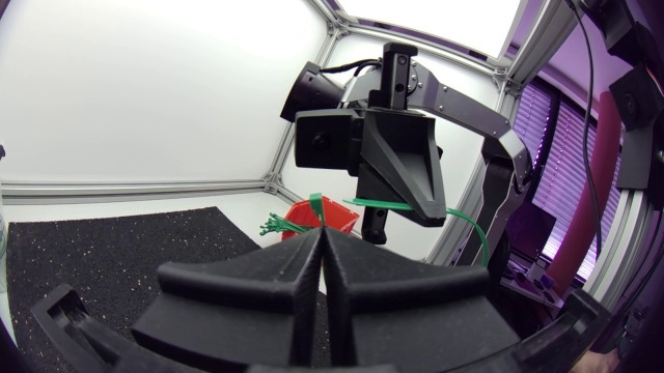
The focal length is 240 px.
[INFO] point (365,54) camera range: 837 mm
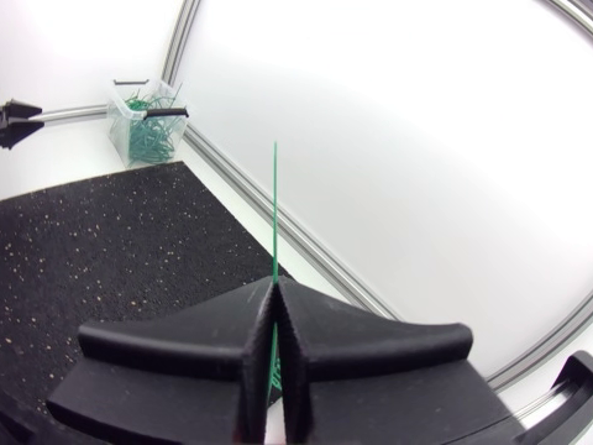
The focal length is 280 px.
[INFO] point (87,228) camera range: 427 mm
